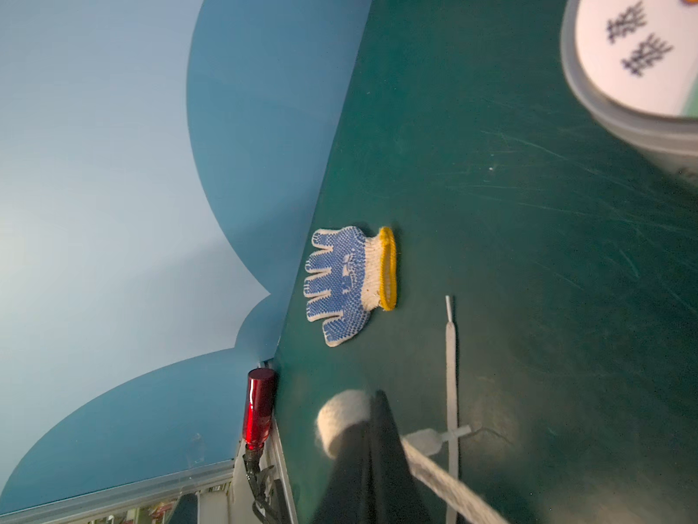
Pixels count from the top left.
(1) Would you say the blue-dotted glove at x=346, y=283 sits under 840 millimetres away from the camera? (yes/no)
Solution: yes
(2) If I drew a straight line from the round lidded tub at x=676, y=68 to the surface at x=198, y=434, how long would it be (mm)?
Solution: 831 millimetres
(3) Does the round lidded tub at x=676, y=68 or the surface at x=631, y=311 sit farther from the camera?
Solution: the surface at x=631, y=311
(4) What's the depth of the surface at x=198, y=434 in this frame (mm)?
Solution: 680 millimetres
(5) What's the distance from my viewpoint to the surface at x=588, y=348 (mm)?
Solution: 146 millimetres
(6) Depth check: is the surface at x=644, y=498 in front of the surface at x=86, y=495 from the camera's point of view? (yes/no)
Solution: yes
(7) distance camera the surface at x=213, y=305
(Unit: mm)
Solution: 553 millimetres
